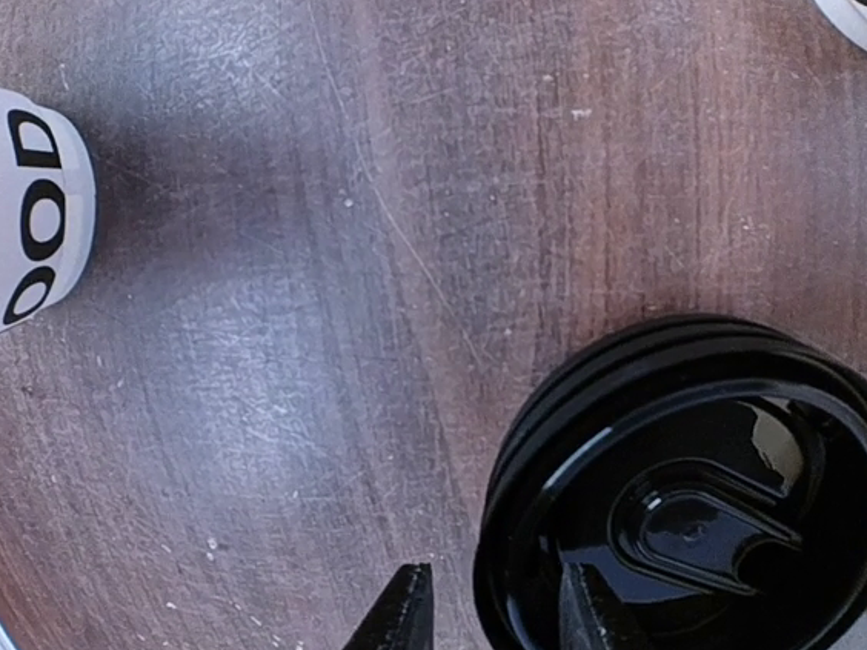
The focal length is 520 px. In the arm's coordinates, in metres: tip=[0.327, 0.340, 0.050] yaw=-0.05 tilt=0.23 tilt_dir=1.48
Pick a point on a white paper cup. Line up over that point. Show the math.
White paper cup: pixel (40, 174)
Where the gripper would land: (495, 591)
Offset right in the image ~ -0.106 m
Offset up in the image ~ 0.089 m
Image right, in the arm's axes = (cos(yaw), sin(yaw)) = (cos(-0.05), sin(-0.05)) = (0.999, -0.050)
Image up, in the arm's axes = (-sin(yaw), cos(yaw)) = (0.050, 0.999)
Move = offset right * image right + offset up * image up = -0.106 * (0.999, -0.050) + 0.089 * (0.050, 0.999) = (-0.101, 0.094) m
Goal = tip + move = (0.327, 0.340) + (-0.101, 0.094) = (0.226, 0.434) m
Distance to move = sqrt((-0.101)**2 + 0.094**2) = 0.138 m
Lined up before the move (within 0.02 m)? 0.138 >= 0.02, so no
